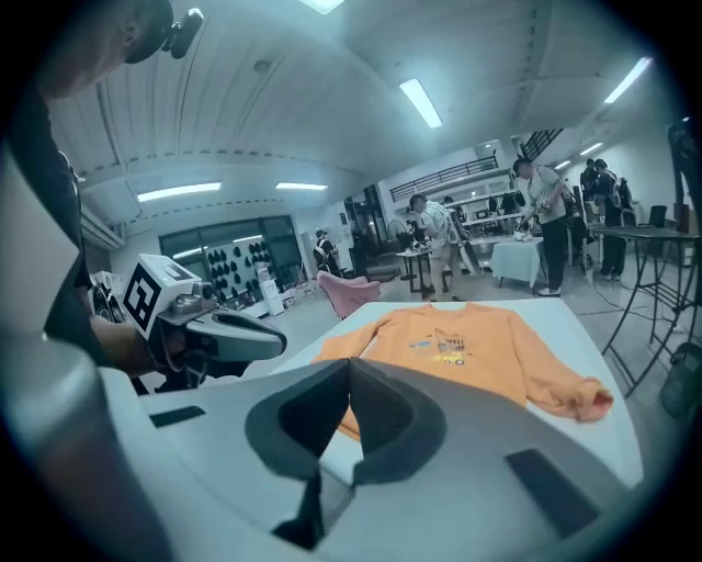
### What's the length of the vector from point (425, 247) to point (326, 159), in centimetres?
A straight line from point (425, 247) to point (326, 159) would be 248 cm long.

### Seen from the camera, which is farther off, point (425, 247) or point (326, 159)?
In this photo, of point (425, 247) and point (326, 159), the more distant one is point (326, 159).

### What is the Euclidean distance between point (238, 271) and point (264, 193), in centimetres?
The straight-line distance between point (238, 271) and point (264, 193) is 199 cm.

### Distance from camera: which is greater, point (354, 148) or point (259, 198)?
Comparing how far point (354, 148) and point (259, 198) are from the camera, the farther is point (259, 198).

